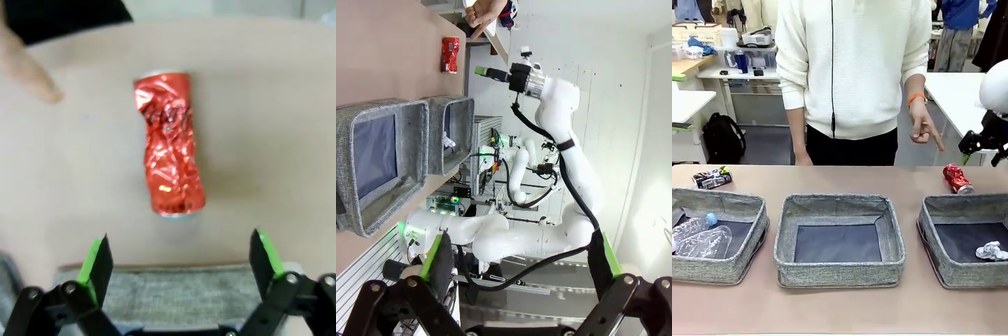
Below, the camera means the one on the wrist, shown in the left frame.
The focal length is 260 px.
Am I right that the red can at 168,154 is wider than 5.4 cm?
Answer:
no
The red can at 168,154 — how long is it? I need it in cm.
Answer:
about 11.8 cm
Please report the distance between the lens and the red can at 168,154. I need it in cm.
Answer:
about 21.5 cm
